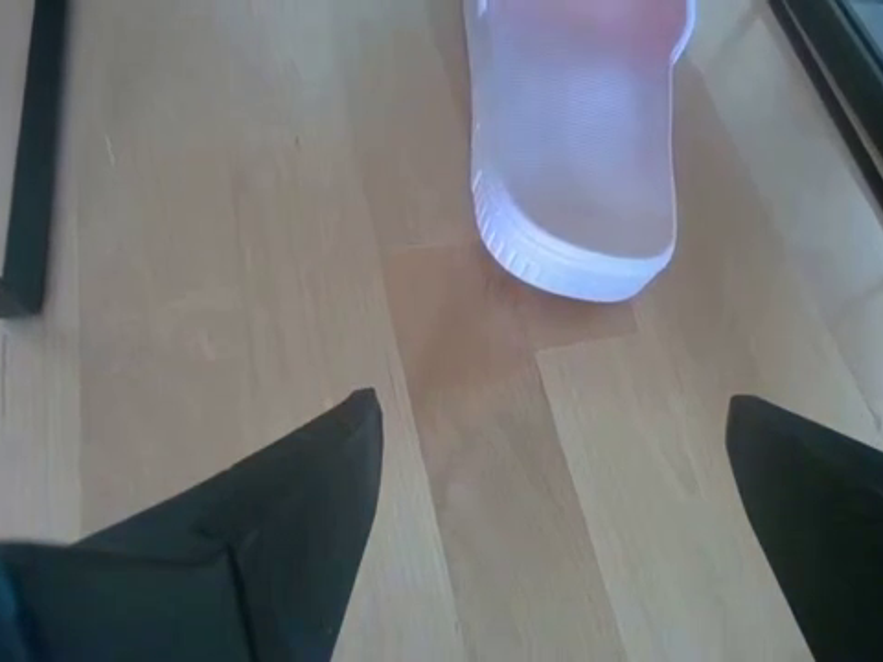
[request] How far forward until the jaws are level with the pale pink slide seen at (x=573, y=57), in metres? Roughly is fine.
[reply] 0.19 metres.
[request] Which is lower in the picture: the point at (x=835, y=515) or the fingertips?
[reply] The point at (x=835, y=515).
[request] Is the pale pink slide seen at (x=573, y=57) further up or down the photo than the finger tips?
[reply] Up.
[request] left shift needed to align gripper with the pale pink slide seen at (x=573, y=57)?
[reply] No.
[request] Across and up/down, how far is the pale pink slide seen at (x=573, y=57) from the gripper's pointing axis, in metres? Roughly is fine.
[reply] Right by 0.02 metres and up by 0.07 metres.
